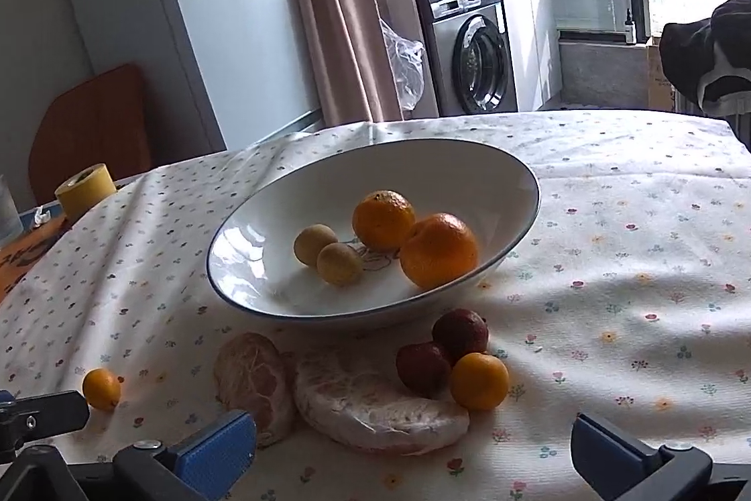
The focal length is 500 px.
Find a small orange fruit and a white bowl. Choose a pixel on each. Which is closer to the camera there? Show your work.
Small orange fruit: at (383, 216), depth ≈ 29.9 cm
White bowl: at (477, 184), depth ≈ 33.0 cm
Compare the depths: 29.9 < 33.0
Answer: small orange fruit
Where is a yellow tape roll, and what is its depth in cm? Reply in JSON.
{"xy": [93, 184], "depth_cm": 52.8}
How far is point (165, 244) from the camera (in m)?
0.409
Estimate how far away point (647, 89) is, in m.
2.279
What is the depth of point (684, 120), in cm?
43.1
